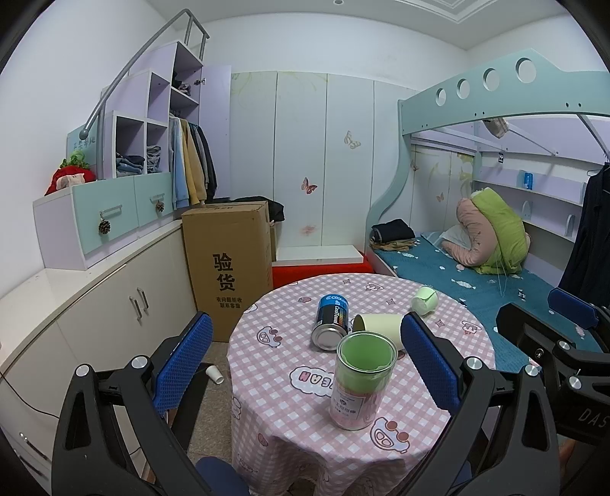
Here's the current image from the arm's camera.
Across, is the blue can at (x=333, y=309) bigger than 3 cm? Yes or no? Answer: yes
Quick check: how far is the blue can at (x=333, y=309) from the small white cup at (x=212, y=371), in centimetres? Round it. Digits only. Answer: 106
Out of the small white cup at (x=212, y=371) and the paper cup at (x=386, y=324), which is closer in? Answer: paper cup
i need the depth for the blue can at (x=333, y=309)
(Unit: centimetres) Round it. Digits only. Answer: 43
